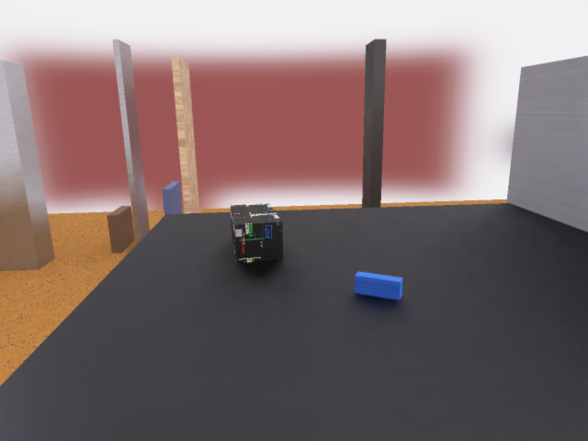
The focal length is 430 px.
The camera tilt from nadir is 76°.
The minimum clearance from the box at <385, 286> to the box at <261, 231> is 15.8 centimetres.
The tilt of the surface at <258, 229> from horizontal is 90°.
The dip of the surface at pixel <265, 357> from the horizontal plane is 0°.
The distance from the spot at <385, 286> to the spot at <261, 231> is 22.2 centimetres.
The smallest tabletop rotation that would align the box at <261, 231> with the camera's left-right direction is 79°.
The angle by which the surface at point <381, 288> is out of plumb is 0°.
